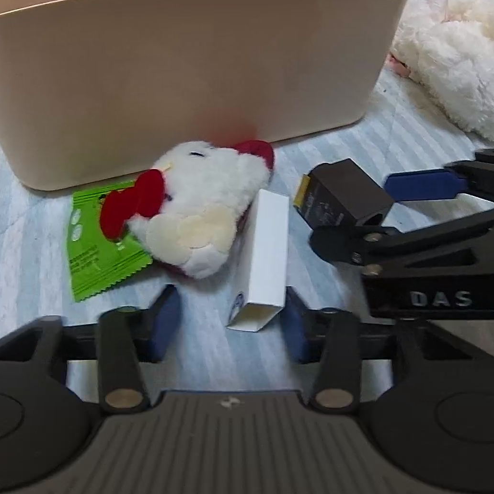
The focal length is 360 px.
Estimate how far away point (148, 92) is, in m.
0.17
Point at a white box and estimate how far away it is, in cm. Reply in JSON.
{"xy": [263, 256], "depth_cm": 14.6}
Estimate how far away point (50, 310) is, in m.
0.15
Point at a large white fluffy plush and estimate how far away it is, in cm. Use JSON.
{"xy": [479, 60], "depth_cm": 23.4}
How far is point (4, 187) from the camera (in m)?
0.20
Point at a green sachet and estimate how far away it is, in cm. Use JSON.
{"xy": [96, 242], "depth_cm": 16.4}
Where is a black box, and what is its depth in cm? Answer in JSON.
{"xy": [345, 196], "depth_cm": 17.6}
